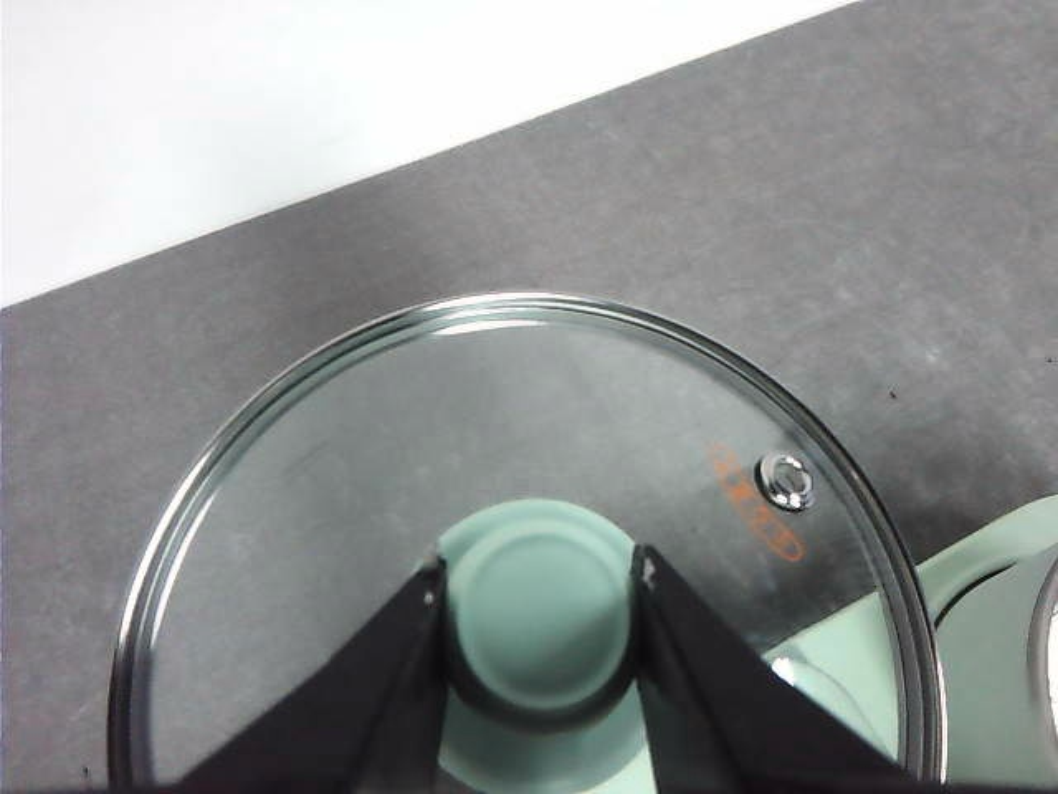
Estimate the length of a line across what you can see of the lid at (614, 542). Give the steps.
True span ≈ 15.3 cm
Edge pixels: (149, 542), (898, 542)
Span in the image = 898 − 149 = 749 px
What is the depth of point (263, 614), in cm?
37.5
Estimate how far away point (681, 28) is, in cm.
54.6
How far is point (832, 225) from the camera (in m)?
0.49
